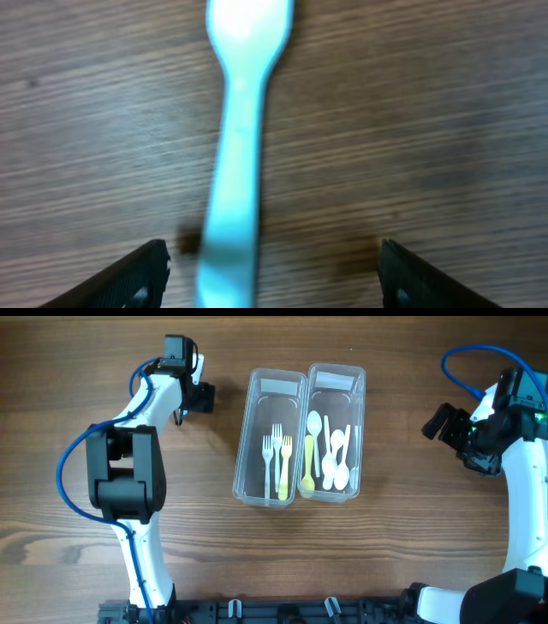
If I want the fingers aimed exactly at the white plastic utensil located at (241, 146), how do I shift them without going forward?
1.1 centimeters left / 3.1 centimeters up

